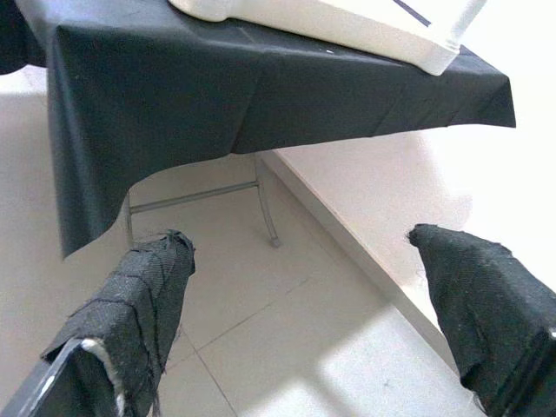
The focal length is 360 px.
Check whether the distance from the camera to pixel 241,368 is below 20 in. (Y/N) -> N
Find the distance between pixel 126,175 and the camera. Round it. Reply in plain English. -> The camera sees pixel 126,175 at a depth of 11 in.
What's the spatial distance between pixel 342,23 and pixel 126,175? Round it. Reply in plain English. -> Between pixel 342,23 and pixel 126,175, the distance is 11 in.
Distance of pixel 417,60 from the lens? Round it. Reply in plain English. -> By my estimate, pixel 417,60 is 19 in from the camera.
